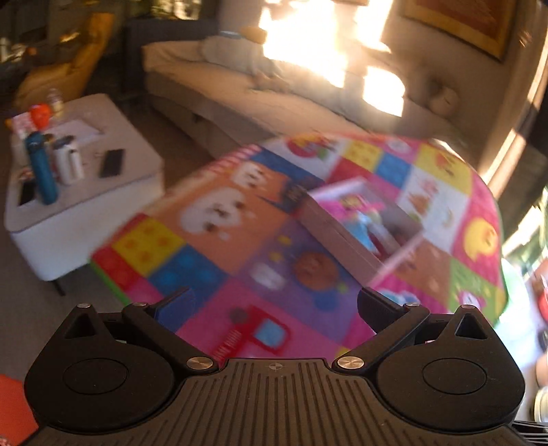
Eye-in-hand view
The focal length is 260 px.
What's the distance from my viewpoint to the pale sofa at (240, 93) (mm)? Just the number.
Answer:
1376
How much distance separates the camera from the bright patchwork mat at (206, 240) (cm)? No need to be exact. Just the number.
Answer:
45
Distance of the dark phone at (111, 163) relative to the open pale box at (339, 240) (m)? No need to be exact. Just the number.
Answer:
0.78
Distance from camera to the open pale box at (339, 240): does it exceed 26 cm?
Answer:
yes
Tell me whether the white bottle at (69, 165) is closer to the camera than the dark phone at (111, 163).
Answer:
yes
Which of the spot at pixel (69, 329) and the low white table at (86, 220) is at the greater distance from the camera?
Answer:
low white table at (86, 220)
